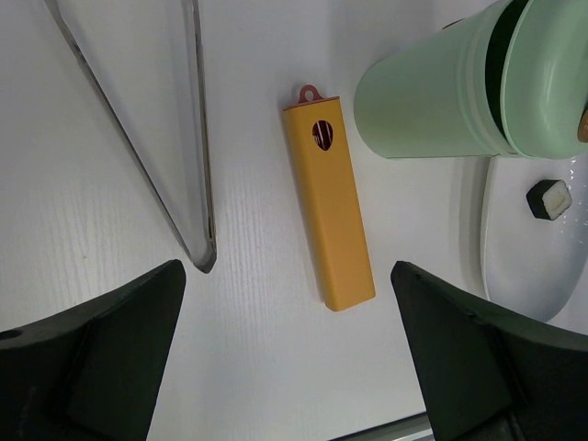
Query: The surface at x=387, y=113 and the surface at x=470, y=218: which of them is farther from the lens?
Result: the surface at x=470, y=218
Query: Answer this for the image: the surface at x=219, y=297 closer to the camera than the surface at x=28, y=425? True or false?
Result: false
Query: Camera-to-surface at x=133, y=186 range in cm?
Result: 29.7 cm
